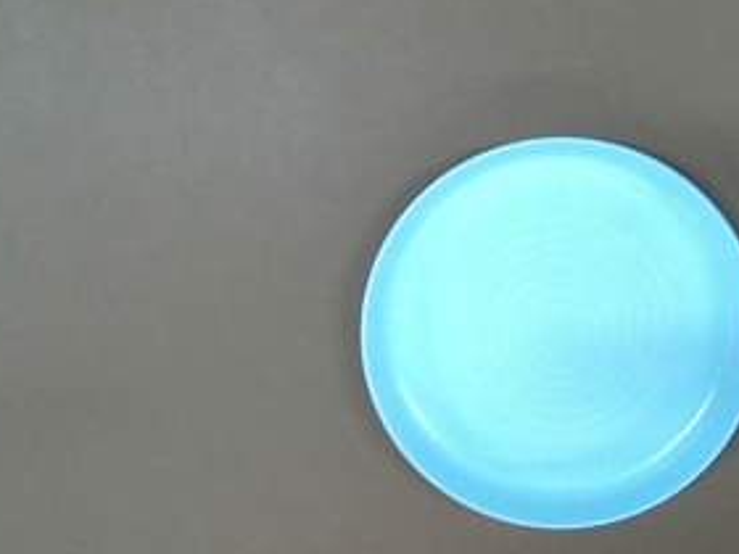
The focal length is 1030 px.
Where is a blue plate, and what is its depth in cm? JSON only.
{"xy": [563, 296], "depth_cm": 49.0}
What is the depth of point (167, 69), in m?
0.485
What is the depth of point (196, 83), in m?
0.485
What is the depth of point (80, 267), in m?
0.504
